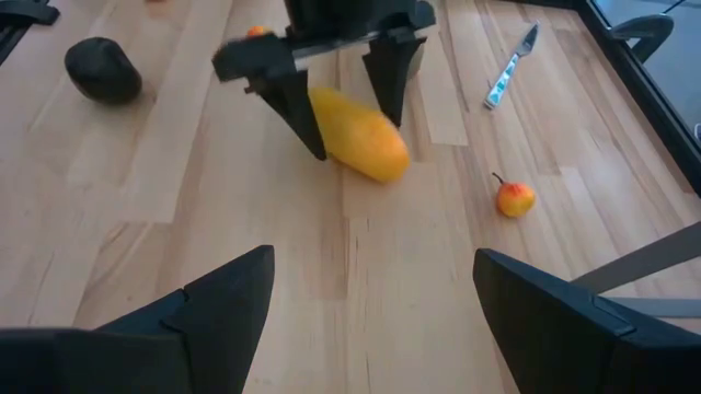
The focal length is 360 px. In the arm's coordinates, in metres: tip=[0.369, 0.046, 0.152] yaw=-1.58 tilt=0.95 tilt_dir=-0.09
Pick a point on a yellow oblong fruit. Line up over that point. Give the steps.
Yellow oblong fruit: pixel (364, 141)
Spot straight below the gripper: (333, 357)
Gap right in the picture ≈ 0.016 m
Gap up in the picture ≈ 0.154 m
Picture right, in the arm's axes = (cos(yaw), sin(yaw)) = (cos(-1.58), sin(-1.58)) = (-0.009, -1.000)
Picture up, in the arm's axes = (-sin(yaw), cos(yaw)) = (1.000, -0.009)
Move = gap right × picture right + gap up × picture up = 0.016 × (-0.009, -1.000) + 0.154 × (1.000, -0.009) = (0.154, -0.017) m
New position = tip + move = (0.369, 0.046) + (0.154, -0.017) = (0.523, 0.029) m
Distance to move = √(0.154² + (-0.017)²) = 0.155 m
Lined up already (within 0.02 m)? 0.155 ≥ 0.02, so no
